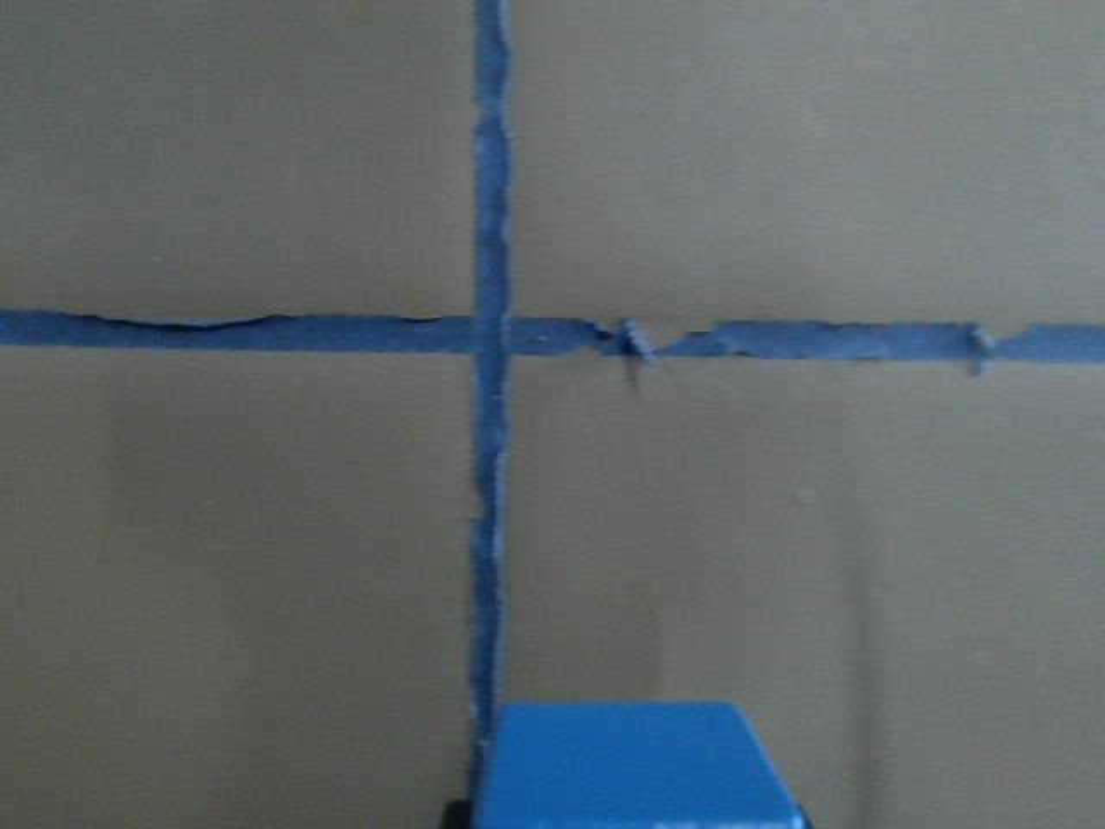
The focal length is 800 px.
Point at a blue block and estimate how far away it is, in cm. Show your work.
Location: (574, 764)
Edge pixels: (487, 765), (770, 765)
Size in pixels = 770 − 487 = 283 px
Physical size ≈ 4.9 cm
Depth = focal length × physical size ÷ size in pixels = 800 × 4.9 ÷ 283 = 13.9 cm
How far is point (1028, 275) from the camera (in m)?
0.21
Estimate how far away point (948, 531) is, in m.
0.20
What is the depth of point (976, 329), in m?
0.21
